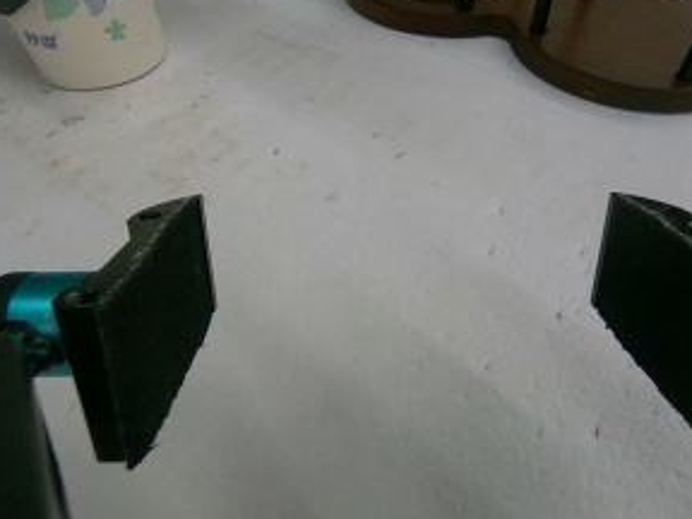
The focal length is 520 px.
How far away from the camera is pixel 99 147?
193 mm

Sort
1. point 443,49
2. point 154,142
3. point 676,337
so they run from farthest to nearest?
1. point 443,49
2. point 154,142
3. point 676,337

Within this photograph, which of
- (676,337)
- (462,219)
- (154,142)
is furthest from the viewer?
(154,142)

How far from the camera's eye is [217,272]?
0.505 feet

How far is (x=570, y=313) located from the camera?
5.60 inches

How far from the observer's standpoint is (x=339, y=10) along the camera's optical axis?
0.267 metres

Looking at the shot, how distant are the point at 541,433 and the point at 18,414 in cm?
10.7

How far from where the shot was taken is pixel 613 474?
0.375ft

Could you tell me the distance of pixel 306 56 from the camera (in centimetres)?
23.5

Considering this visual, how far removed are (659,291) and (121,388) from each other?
0.276ft

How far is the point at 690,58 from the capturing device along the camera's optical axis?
19.3 centimetres

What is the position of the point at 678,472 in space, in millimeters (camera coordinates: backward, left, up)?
(-114, -75, -48)

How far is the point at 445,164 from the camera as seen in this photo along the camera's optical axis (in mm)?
184

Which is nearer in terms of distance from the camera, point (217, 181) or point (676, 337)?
point (676, 337)

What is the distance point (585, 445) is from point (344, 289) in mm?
72

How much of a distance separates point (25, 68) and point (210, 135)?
103 mm

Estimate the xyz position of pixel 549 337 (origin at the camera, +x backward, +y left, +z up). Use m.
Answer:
(-0.138, -0.054, -0.021)

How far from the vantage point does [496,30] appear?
0.796ft

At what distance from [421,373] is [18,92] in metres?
0.202

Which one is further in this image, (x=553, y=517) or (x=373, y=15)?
(x=373, y=15)

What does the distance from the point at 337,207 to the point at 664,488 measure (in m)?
0.115

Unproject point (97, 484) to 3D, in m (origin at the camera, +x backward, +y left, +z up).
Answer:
(-0.115, 0.054, -0.049)

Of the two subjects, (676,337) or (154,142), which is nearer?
(676,337)
